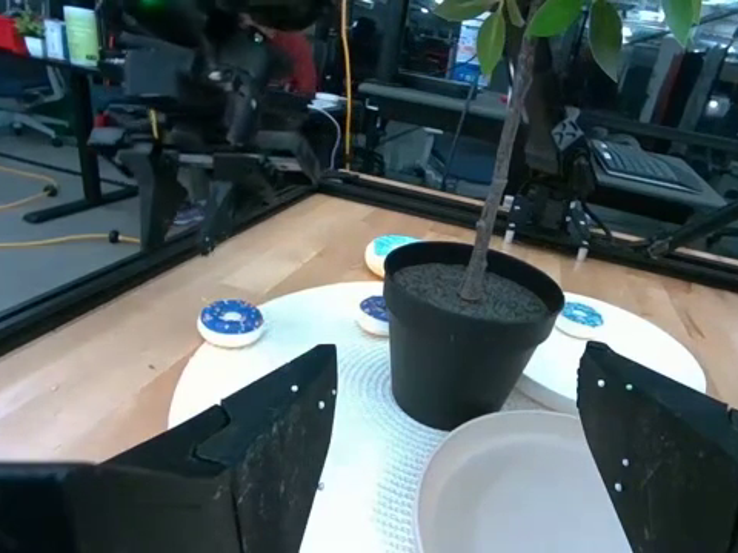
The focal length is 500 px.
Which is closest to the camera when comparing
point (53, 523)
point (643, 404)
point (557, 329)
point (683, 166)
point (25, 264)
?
point (53, 523)

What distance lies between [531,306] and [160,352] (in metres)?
0.272

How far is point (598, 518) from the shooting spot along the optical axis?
277 mm

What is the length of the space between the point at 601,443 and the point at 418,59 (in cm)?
120.6

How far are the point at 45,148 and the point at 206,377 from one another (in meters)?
4.032

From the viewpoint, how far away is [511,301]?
0.337 meters

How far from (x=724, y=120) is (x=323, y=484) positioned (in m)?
3.803

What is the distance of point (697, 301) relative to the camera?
0.611m

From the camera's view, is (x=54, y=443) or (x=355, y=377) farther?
(x=355, y=377)

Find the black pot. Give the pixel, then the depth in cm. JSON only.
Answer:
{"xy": [468, 332], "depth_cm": 28.6}

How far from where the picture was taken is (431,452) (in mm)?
291

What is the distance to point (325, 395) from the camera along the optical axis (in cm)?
9.2

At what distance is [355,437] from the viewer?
1.058 feet

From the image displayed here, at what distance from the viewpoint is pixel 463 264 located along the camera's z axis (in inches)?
15.00

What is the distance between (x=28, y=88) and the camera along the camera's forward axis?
3.488 metres

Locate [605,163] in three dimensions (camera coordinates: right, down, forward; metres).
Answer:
(0.442, -0.212, 0.894)

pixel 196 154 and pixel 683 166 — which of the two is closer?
pixel 196 154

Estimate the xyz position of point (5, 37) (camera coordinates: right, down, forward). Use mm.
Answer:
(-1595, -1055, 2347)
